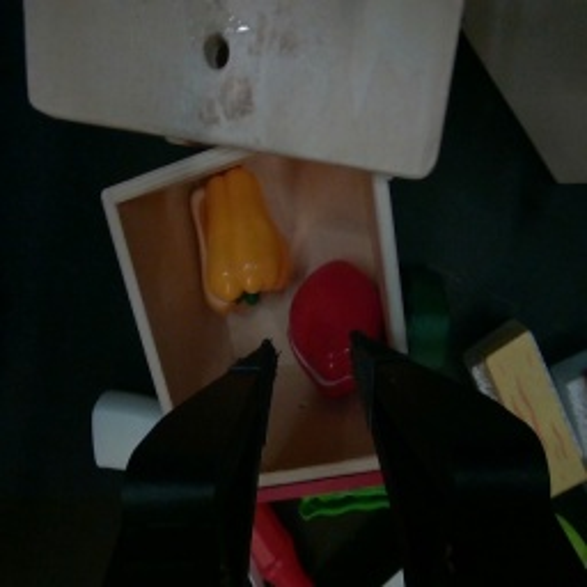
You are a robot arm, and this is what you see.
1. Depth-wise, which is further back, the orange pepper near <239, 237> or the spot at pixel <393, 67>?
The orange pepper near <239, 237>, by depth.
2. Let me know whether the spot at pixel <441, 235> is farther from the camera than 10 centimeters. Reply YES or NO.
YES.
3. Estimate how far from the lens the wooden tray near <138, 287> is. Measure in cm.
Close to 15.9 centimeters.
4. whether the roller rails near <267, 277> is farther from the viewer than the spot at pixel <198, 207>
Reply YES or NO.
I don't see any roller rails in this image.
